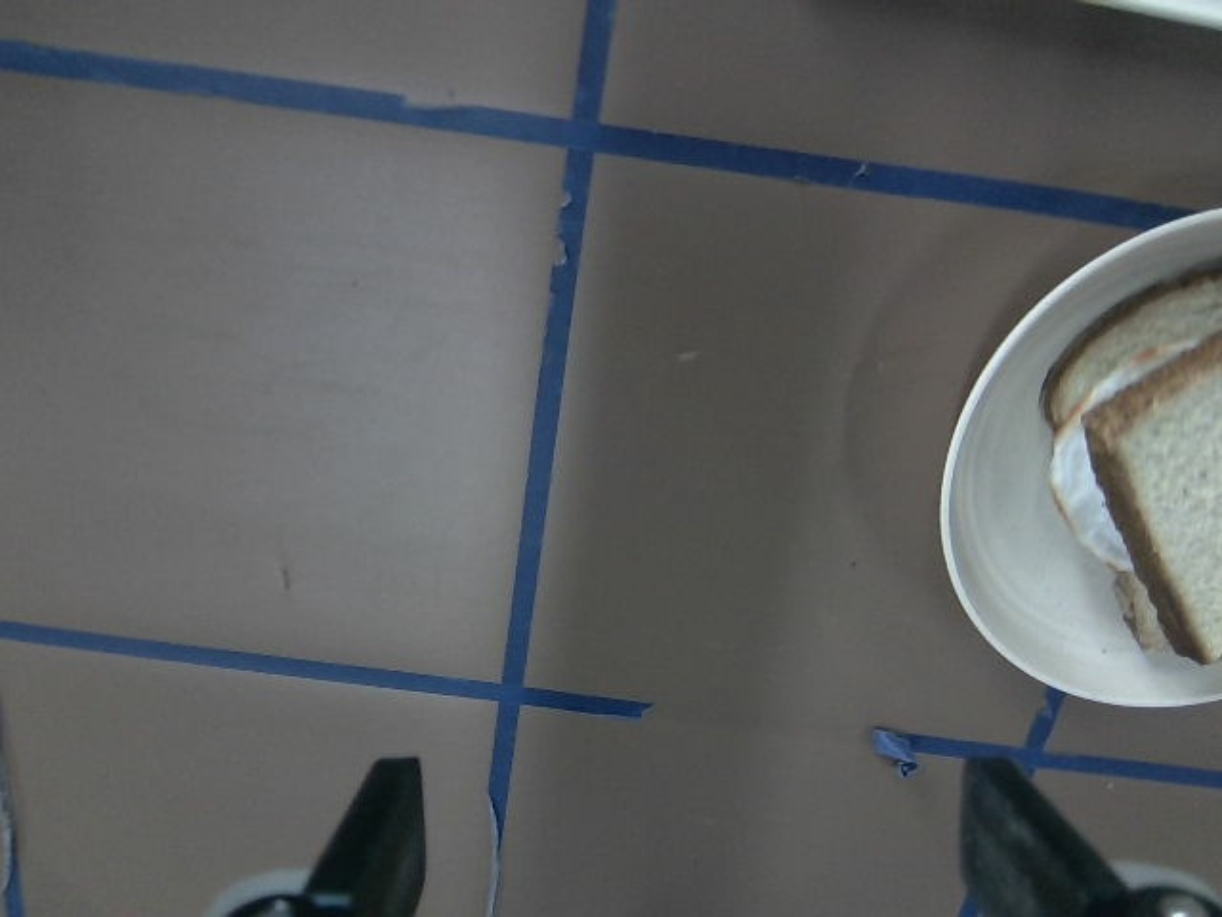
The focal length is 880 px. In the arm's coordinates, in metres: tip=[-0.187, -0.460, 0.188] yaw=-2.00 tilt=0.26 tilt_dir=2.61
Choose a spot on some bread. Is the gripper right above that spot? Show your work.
Bread: pixel (1156, 434)
Where the gripper would land: (660, 421)
Gap right in the picture ≈ 0.168 m
Gap up in the picture ≈ 0.011 m
Picture right, in the arm's axes = (cos(yaw), sin(yaw)) = (cos(-2.00), sin(-2.00)) = (-0.416, -0.909)
Picture up, in the arm's axes = (-sin(yaw), cos(yaw)) = (0.909, -0.416)
Move = gap right · picture right + gap up · picture up = 0.168 · (-0.416, -0.909) + 0.011 · (0.909, -0.416) = (-0.060, -0.157) m
Goal = tip + move = (-0.187, -0.460) + (-0.060, -0.157) = (-0.247, -0.617) m
Length of the move = √((-0.060)² + (-0.157)²) = 0.168 m
Lined up (within 0.02 m)? 0.168 ≥ 0.02, so no
